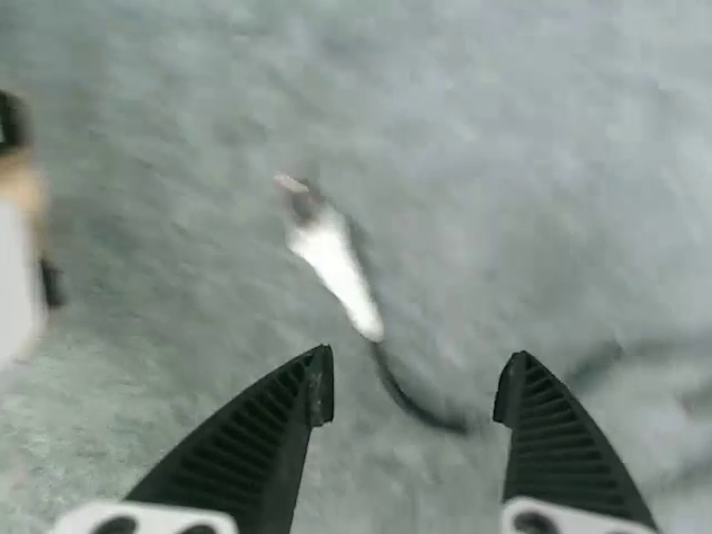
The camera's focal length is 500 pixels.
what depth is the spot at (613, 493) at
80mm.
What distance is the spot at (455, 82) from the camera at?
148mm.
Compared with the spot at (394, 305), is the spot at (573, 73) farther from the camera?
No.
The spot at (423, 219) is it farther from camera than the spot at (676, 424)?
No.
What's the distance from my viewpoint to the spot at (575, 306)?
185mm.
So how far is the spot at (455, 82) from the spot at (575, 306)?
93mm.
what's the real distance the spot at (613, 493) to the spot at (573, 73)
118mm.
